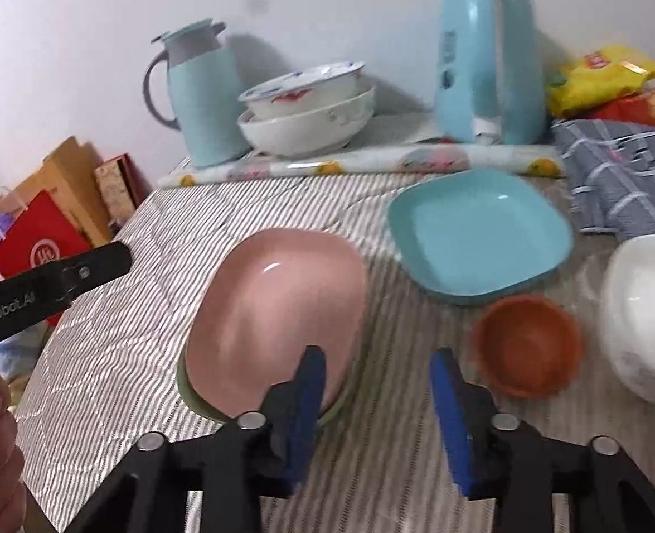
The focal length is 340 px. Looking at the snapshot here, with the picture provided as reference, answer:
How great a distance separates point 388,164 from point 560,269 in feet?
0.718

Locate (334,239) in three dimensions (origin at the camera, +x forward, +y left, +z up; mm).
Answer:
(246, -5, 19)

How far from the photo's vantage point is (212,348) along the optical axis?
257 mm

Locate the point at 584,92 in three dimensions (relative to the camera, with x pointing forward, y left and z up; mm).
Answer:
(294, -307, 220)

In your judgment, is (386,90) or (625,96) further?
(386,90)

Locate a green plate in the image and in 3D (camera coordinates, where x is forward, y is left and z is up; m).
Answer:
(188, 388), at (0.224, 0.104, -0.087)

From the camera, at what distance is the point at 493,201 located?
292mm

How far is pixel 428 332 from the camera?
236 millimetres

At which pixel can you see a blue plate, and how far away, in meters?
(478, 238), 0.274 meters

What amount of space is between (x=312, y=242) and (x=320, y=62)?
38.7 centimetres

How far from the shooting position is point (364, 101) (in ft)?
1.282

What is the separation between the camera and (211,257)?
372 millimetres

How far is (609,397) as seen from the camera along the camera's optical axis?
0.155m

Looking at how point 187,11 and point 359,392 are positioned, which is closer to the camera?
point 359,392

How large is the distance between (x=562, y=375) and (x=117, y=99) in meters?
0.938

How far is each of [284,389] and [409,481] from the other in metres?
0.133

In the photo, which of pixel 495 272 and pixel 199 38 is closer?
pixel 495 272

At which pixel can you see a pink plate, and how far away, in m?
(282, 318), 0.266 m

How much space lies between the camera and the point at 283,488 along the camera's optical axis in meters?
0.066

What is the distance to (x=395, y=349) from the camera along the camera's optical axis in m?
0.234
